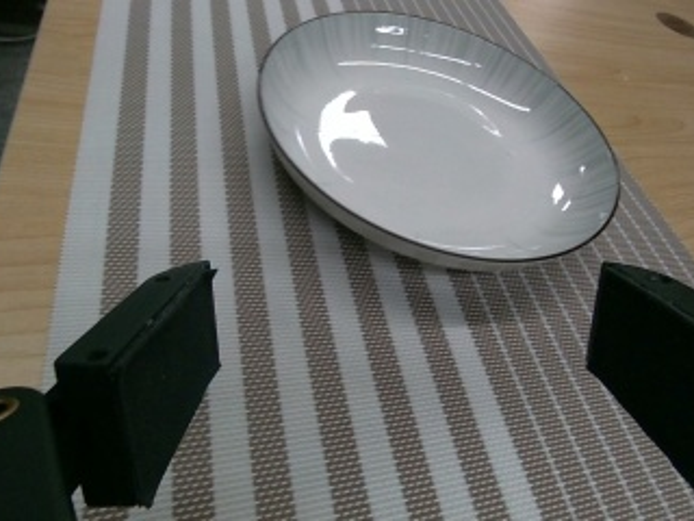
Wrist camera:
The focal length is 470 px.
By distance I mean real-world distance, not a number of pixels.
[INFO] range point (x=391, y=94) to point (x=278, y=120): 8.0 centimeters
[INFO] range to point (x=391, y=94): 26.6 centimeters
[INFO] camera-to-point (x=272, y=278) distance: 18.6 centimeters
